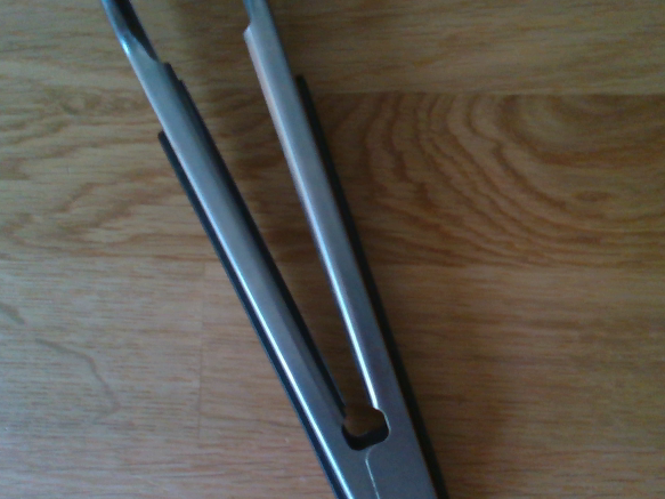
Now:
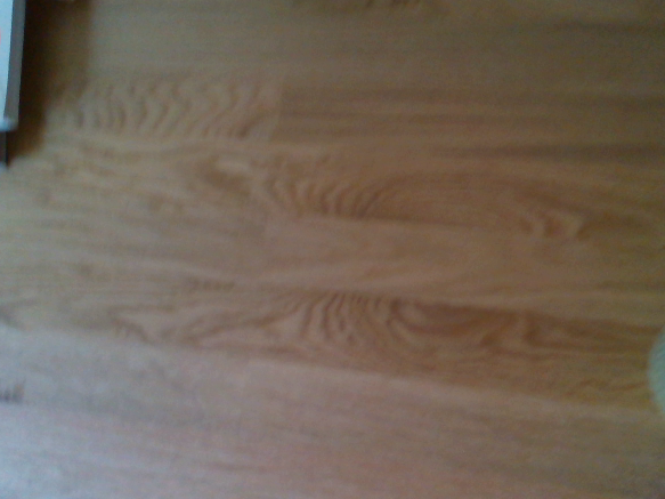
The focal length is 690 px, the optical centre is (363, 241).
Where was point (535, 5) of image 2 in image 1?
out of view
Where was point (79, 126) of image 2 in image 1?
out of view
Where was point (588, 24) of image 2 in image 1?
out of view
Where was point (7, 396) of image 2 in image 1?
out of view
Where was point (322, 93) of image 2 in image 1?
out of view
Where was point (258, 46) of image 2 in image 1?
out of view
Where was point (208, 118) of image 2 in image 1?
out of view
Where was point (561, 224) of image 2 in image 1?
out of view
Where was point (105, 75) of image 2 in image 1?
out of view
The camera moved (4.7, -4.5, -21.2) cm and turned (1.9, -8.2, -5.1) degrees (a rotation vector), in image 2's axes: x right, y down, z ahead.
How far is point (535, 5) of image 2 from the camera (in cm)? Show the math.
In image 1: out of view, so can't triangulate
Depth by eye ≈ 42.4 cm
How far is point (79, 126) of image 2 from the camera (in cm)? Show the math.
In image 1: out of view, so can't triangulate
Depth by eye ≈ 45.3 cm
